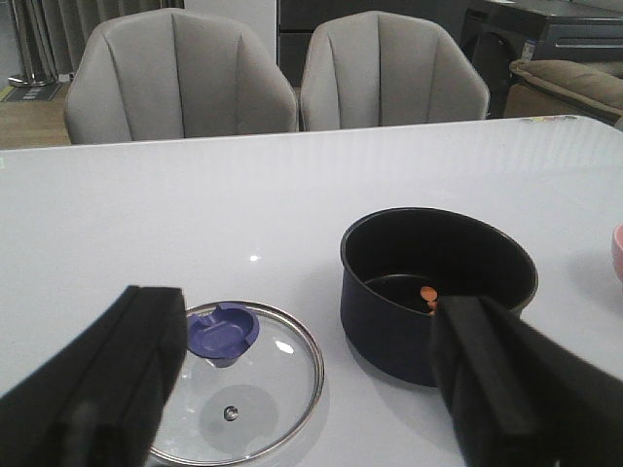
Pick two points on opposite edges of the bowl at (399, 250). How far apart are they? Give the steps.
Physical span ≈ 17.9 cm
Edges: (350, 340), (488, 225)
Span in the image = sqrt((488 - 350)^2 + (340 - 225)^2) = 180 px
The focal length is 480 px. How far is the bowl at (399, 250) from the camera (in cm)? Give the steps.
Depth = focal length * physical span / span in the image = 480 * 17.9 / 180 = 47.7 cm
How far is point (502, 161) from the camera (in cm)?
84.8
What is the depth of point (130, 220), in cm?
63.5
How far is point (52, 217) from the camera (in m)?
0.632
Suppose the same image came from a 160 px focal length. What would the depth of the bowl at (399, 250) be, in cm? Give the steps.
Depth = focal length * physical span / span in the image = 160 * 17.9 / 180 = 15.9 cm
